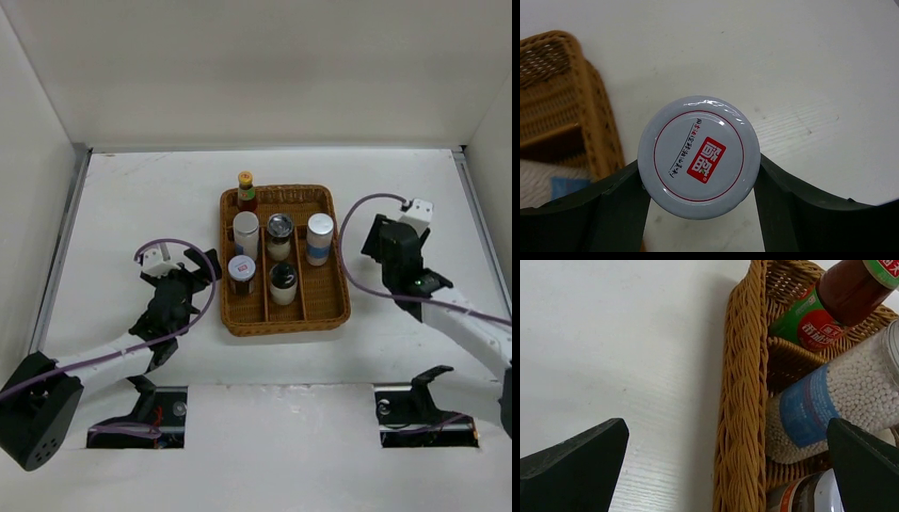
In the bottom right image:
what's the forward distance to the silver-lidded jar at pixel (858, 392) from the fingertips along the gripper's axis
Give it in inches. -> Along the gripper's pointing direction, the silver-lidded jar at pixel (858, 392) lies ahead of the fingertips by 1.9 inches.
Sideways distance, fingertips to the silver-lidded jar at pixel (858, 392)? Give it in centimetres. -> To be in line with the silver-lidded jar at pixel (858, 392), the fingertips should slide 7.9 centimetres to the right.
